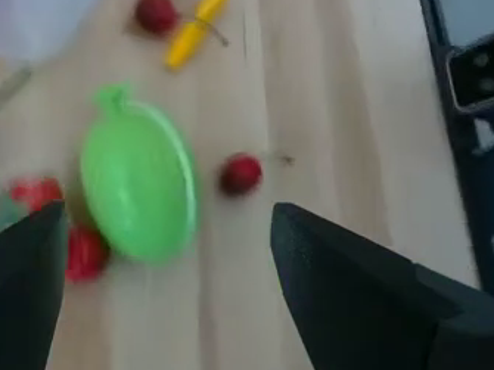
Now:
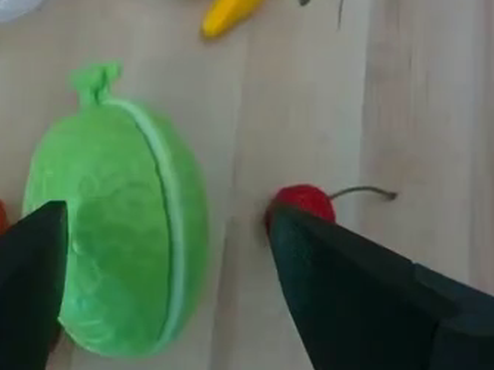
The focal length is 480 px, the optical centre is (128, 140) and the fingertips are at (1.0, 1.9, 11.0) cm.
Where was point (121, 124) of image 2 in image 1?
[144, 119]
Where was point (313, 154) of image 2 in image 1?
[241, 138]
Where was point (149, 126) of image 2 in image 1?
[162, 120]
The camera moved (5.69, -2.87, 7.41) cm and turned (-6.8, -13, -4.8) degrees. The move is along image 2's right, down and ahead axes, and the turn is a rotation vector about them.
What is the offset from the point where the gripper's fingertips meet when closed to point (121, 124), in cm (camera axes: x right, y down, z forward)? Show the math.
Match in image 1: (144, 119)
Lens distortion: small
Corrected for the turn = (144, 119) rotated by (6.8, 13, 4.8) degrees = (261, 66)
Shift in x = 261 - 121 = 140 px
Pixels from centre = 261 - 128 = 133 px
Depth = (focal length * move right - pixels from centre * move ahead) / shift = (480 * 5.69 - 133 * 7.41) / 140 = (2731.2 - 985.53) / 140 = 1745.67 / 140 = 12.5 cm
Right of the camera = (x - centre x) * depth / focal length = (121 - 128) * 12.5 / 480 = -0.2 cm
Down from the camera = (y - centre y) * depth / focal length = (124 - 140) * 12.5 / 480 = -0.4 cm
From the fingertips = (right, down, depth) - fingertips = (-0.2, -0.4, 12.5) - (1.0, 1.9, 11.0) = (-1.2, -2.3, 1.5) cm
Between the fingers? no
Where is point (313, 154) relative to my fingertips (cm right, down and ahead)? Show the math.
Match in image 1: (241, 138)
Lens distortion: small
Corrected for the turn = (241, 138) rotated by (6.8, 13, 4.8) degrees = (368, 93)
Shift in y = 93 - 154 = -61 px
Pixels from centre = 93 - 140 = -47 px
Depth = (focal length * move down - pixels from centre * move ahead) / shift = (480 * (-2.87) - (-47) * 7.41) / (-61) = (-1377.6 - (-348.27)) / (-61) = -1029.33 / (-61) = 16.9 cm
Right of the camera = (x - centre x) * depth / focal length = (313 - 128) * 16.9 / 480 = 6.5 cm
Down from the camera = (y - centre y) * depth / focal length = (154 - 140) * 16.9 / 480 = 0.5 cm
From the fingertips = (right, down, depth) - fingertips = (6.5, 0.5, 16.9) - (1.0, 1.9, 11.0) = (5.5, -1.4, 5.9) cm
Between the fingers? no
